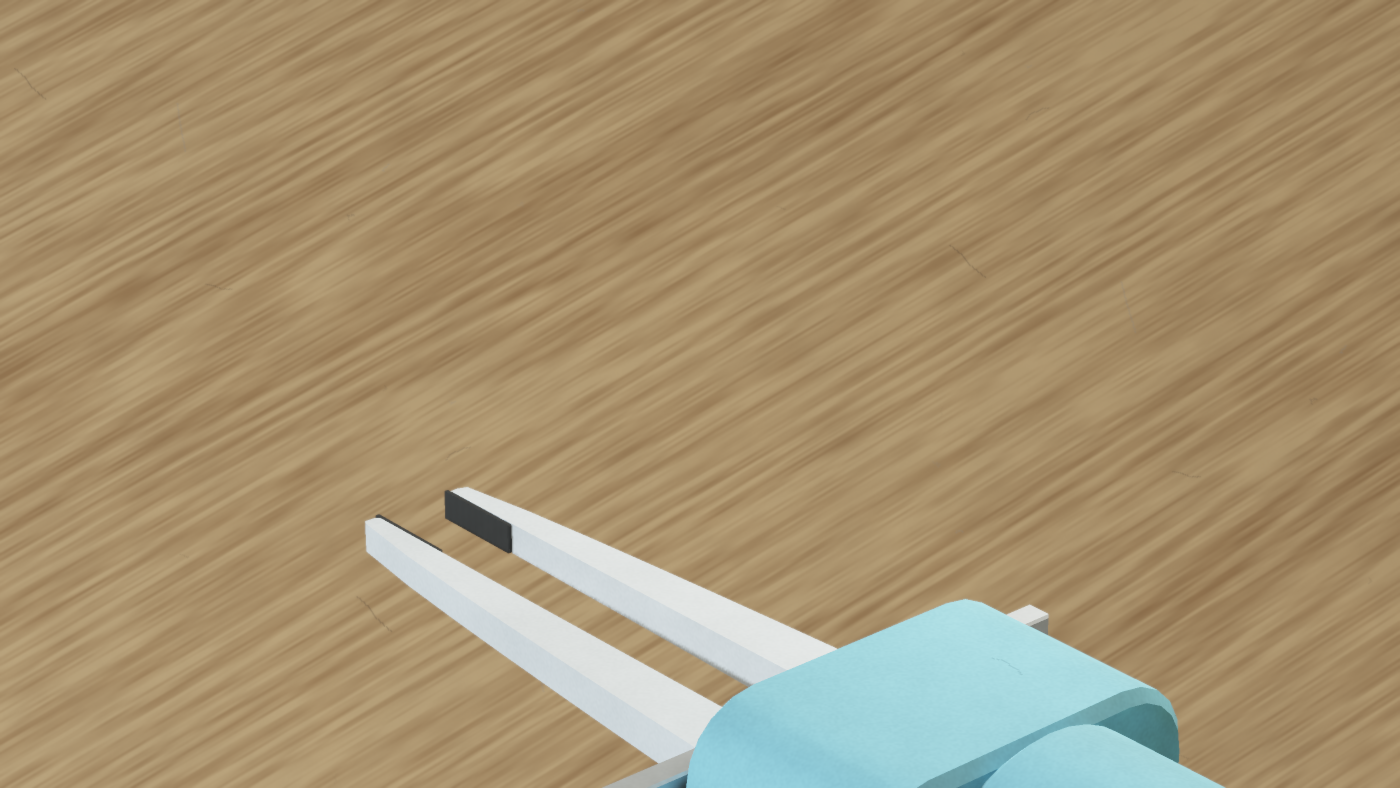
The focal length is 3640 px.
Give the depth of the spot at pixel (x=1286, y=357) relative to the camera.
1.89 m
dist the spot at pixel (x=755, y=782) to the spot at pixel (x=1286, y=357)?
1.30 m
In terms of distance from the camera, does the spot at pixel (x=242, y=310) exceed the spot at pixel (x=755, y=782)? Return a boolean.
true
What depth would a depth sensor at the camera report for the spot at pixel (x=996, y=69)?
1.96 m
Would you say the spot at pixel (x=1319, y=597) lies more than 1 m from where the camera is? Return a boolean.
true
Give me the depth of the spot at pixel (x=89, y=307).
1.90 m
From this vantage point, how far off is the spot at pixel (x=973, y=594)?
1.83 m
